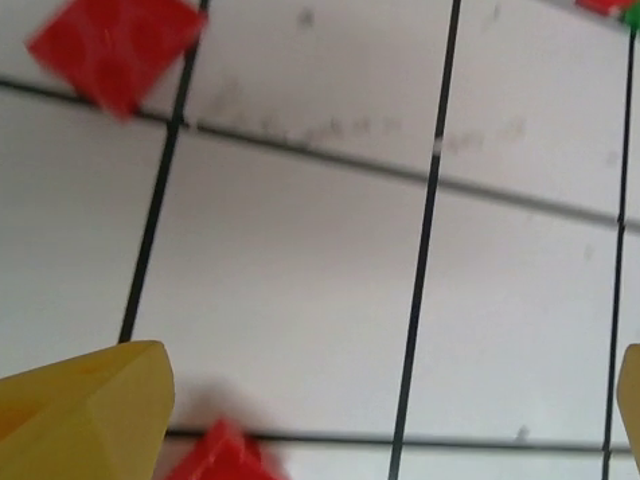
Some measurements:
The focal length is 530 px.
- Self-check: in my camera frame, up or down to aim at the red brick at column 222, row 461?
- down
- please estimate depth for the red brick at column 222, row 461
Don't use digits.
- sixteen centimetres
